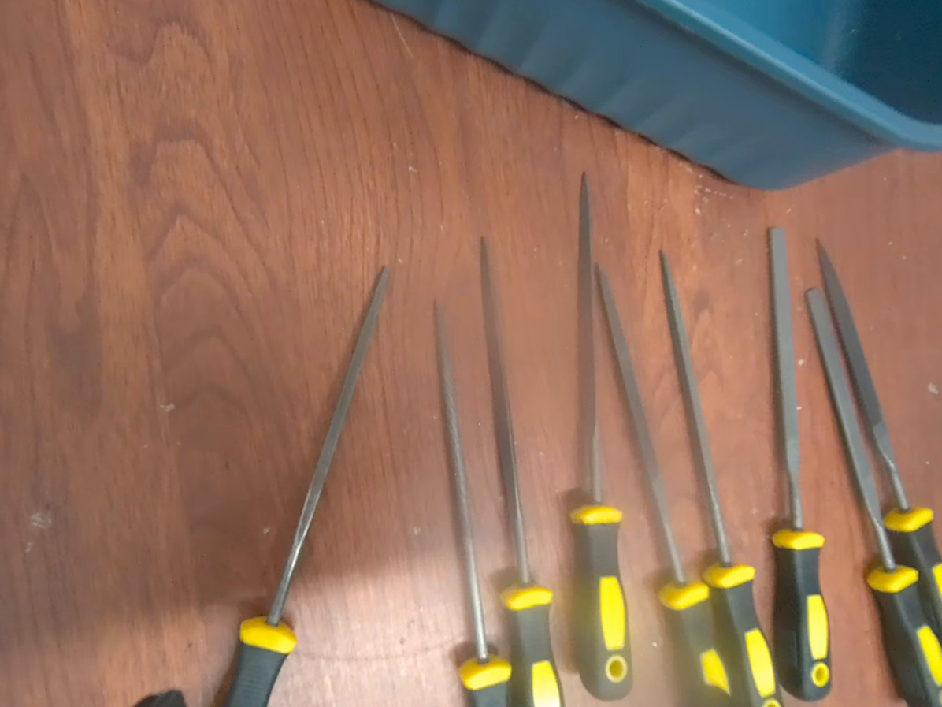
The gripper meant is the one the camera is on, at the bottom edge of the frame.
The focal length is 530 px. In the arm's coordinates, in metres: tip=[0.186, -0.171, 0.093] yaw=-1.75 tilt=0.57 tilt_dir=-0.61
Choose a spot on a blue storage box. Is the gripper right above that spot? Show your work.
Blue storage box: pixel (850, 40)
Where the gripper would land: (374, 574)
Error right in the image ~ 0.198 m
Error up in the image ~ 0.195 m
Image right, in the arm's axes = (cos(yaw), sin(yaw)) = (cos(-1.75), sin(-1.75)) = (-0.178, -0.984)
Image up, in the arm's axes = (-sin(yaw), cos(yaw)) = (0.984, -0.178)
Move = error right * image right + error up * image up = 0.198 * (-0.178, -0.984) + 0.195 * (0.984, -0.178) = (0.157, -0.230) m
New position = tip + move = (0.186, -0.171) + (0.157, -0.230) = (0.343, -0.401) m
Length of the move = sqrt(0.157**2 + (-0.230)**2) = 0.278 m
Lined up (within 0.02 m)? 0.278 >= 0.02, so no
